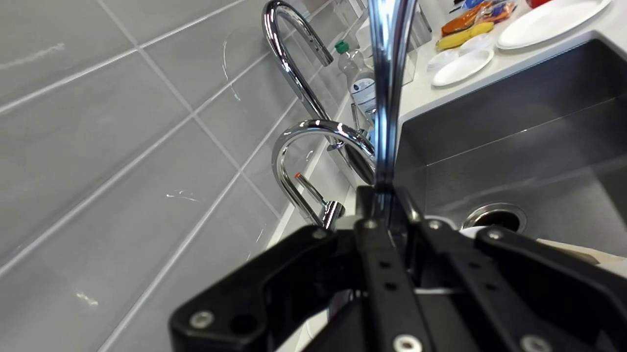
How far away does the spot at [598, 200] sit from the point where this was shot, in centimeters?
58.9 cm
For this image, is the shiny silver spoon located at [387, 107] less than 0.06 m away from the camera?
No
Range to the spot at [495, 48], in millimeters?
854 mm
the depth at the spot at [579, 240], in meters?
0.555 m
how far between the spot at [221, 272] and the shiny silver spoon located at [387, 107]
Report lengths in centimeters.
36.8 cm
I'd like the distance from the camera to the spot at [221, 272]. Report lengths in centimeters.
44.7 cm
